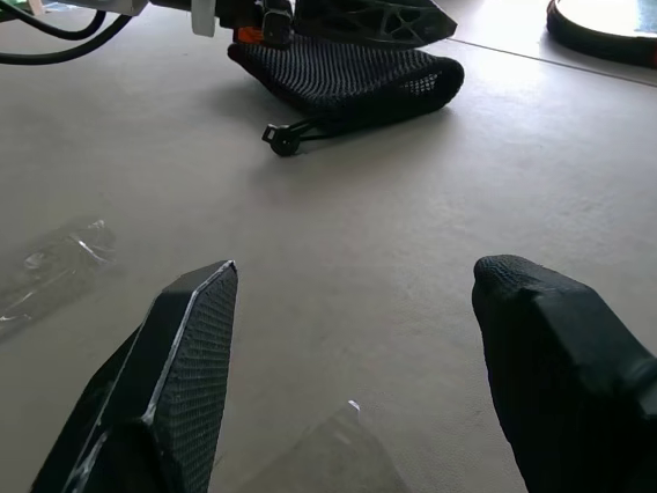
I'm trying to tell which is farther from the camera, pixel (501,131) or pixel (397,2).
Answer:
pixel (501,131)
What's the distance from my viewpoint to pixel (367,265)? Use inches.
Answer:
about 7.9 inches
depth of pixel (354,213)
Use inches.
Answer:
about 9.0 inches
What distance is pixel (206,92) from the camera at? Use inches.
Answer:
about 13.9 inches
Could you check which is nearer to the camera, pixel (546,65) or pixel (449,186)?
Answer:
pixel (449,186)
